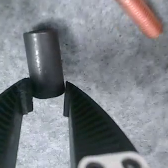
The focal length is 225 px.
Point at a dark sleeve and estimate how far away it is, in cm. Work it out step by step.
Position in the image: (43, 63)
Opposite edges: (39, 30), (50, 97)
Span in pixels = sqrt((50 - 39)**2 + (97 - 30)**2) = 68 px
Actual span ~ 3.4 cm
Distance = focal length * actual span / span in pixels = 225 * 3.4 / 68 = 11.2 cm
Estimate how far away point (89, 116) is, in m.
0.10
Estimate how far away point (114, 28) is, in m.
0.12
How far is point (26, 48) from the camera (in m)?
0.11
